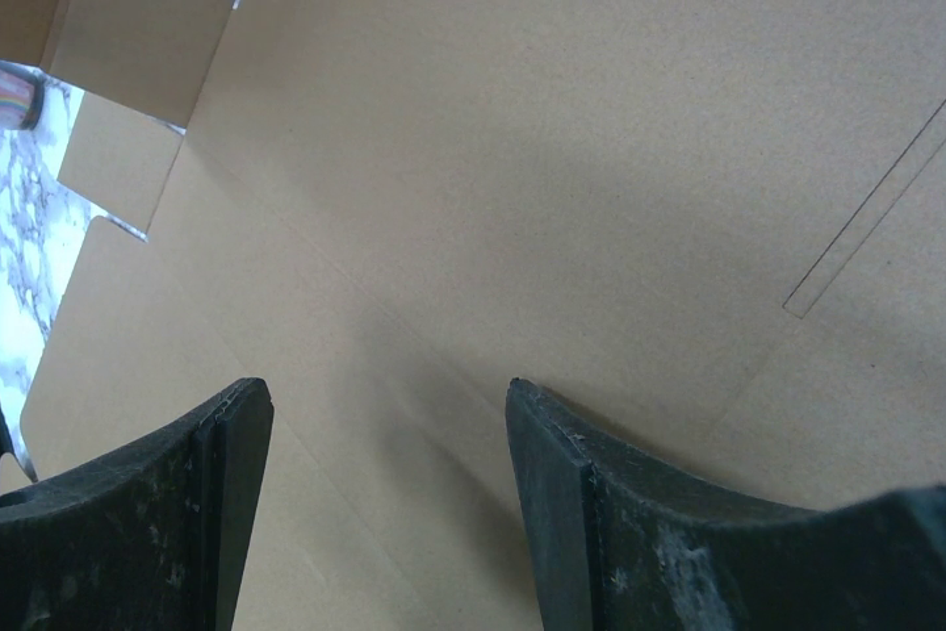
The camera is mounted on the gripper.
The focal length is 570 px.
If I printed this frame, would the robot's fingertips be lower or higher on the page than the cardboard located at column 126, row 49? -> The robot's fingertips are lower in the frame.
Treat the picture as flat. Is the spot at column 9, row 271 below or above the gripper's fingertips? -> In the picture, the spot at column 9, row 271 is above the gripper's fingertips.
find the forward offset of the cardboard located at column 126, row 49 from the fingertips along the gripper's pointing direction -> 17.7 cm along the approach axis.
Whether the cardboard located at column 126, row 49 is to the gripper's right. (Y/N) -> N
